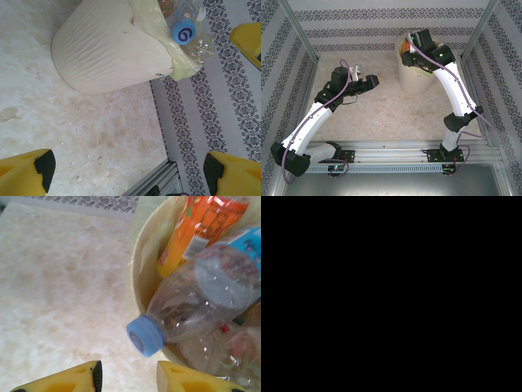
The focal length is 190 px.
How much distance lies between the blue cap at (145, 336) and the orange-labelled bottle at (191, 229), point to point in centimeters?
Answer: Just about 14.3 centimeters.
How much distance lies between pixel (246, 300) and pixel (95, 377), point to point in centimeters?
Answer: Just about 13.2 centimeters.
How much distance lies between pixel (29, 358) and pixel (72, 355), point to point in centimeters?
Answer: Just about 11.6 centimeters.
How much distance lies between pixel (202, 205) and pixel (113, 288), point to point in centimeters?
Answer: Just about 34.9 centimeters.
